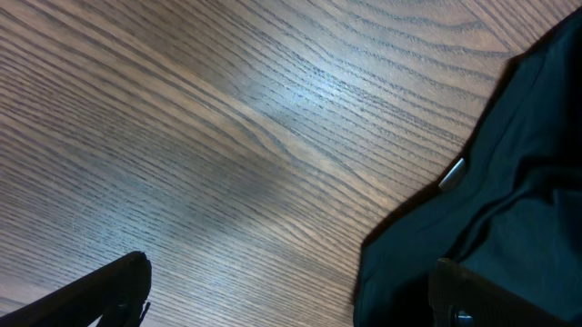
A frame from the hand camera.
Q: Please report the distance between the lens and the garment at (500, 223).
A: 23.3 centimetres
Q: To grab the garment, do I steer left or right?
A: right
